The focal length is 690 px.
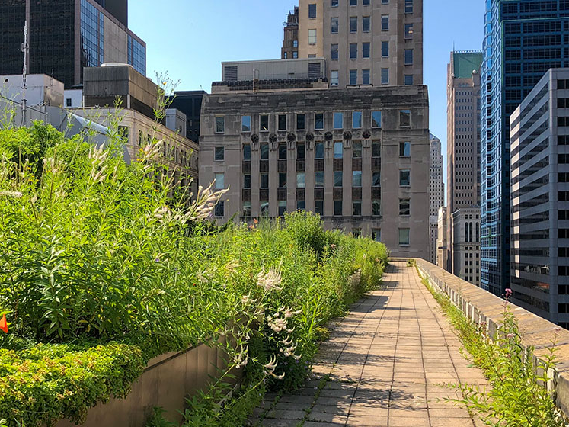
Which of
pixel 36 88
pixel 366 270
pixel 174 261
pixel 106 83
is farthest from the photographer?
pixel 106 83

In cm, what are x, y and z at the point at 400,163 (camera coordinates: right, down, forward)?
(1050, -454, 6312)

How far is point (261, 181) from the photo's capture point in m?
66.5

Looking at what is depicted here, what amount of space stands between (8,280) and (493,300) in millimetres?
8046

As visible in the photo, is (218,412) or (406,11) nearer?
(218,412)

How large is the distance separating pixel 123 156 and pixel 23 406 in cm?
277

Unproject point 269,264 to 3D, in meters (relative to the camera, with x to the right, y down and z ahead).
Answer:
(-0.18, 0.59, 8.04)

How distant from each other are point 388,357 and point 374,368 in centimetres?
87

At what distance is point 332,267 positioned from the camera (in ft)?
48.5

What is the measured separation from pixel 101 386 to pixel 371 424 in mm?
2972

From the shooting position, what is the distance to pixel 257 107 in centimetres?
6626

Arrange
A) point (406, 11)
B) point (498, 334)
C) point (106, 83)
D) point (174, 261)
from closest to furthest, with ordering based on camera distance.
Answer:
point (174, 261) < point (498, 334) < point (106, 83) < point (406, 11)

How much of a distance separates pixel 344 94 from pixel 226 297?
60.6m

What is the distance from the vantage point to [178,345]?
15.3 ft

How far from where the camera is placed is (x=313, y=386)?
23.5 feet

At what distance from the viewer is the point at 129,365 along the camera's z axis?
12.6 feet

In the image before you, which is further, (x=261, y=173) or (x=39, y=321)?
(x=261, y=173)

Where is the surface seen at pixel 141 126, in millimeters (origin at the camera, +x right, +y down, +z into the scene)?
(-11808, -7194, 56507)

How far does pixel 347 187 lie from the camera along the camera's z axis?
6439cm

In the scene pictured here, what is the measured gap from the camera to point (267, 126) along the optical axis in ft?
217

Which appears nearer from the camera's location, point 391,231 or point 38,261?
point 38,261

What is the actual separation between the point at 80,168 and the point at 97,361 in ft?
6.64

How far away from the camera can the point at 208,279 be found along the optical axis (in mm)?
5034
